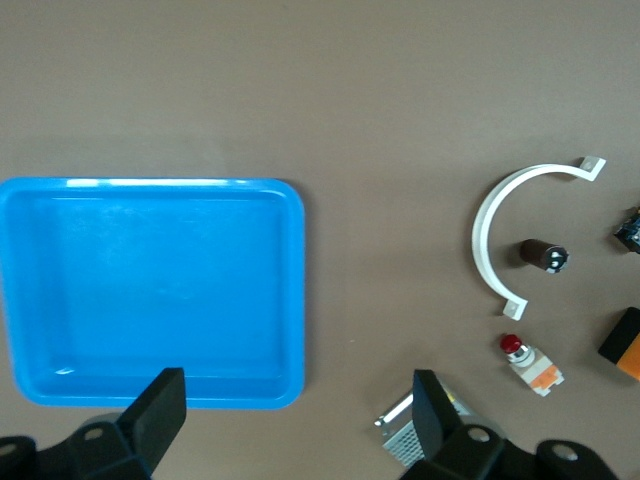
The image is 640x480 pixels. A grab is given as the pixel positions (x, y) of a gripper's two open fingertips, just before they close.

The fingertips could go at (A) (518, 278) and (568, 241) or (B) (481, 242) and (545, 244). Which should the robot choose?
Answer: A

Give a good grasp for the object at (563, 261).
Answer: [[529, 274], [548, 232]]

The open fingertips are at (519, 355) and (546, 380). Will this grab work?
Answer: No

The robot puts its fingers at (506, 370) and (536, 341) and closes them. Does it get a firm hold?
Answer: Yes

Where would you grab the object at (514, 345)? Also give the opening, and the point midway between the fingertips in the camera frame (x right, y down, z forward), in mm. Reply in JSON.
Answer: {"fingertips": [[507, 376], [545, 344]], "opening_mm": 59, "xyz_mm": [248, 142, 468]}

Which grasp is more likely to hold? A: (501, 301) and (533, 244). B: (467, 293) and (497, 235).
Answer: B

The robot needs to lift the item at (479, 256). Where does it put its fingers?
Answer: [[470, 205], [495, 216]]

